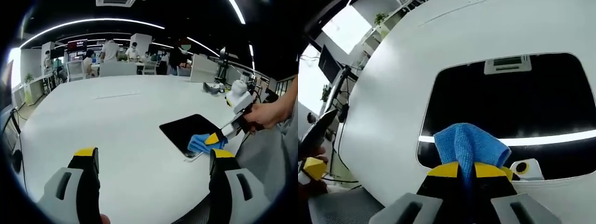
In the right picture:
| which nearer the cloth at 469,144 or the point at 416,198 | point at 416,198 |
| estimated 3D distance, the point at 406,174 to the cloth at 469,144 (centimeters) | 12.4 |
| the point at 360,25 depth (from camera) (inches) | 135.1 |
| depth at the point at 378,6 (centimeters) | 347.6 |
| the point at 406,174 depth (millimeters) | 178 |
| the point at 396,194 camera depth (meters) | 0.173 |
